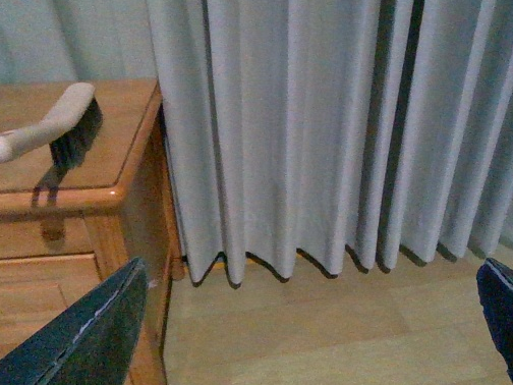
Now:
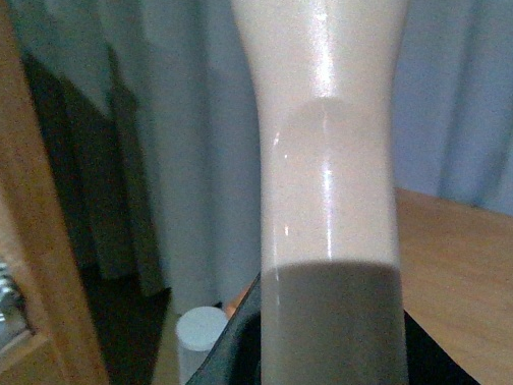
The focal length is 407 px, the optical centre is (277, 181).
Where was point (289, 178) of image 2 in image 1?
out of view
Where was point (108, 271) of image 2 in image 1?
hidden
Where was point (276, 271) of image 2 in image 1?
moved
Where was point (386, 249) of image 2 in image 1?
moved
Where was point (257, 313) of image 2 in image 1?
on the gripper
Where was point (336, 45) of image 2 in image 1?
out of view
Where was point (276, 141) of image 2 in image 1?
out of view
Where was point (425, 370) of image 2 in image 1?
on the gripper
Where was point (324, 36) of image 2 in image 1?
out of view
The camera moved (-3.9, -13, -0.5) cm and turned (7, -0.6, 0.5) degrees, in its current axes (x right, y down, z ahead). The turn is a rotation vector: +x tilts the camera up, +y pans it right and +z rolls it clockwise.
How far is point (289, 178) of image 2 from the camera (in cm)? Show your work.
Match in image 1: out of view, so can't triangulate
Depth ≈ 7.0 cm
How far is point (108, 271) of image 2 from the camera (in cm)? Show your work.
Match in image 1: hidden, so can't triangulate
Depth ≈ 96.5 cm
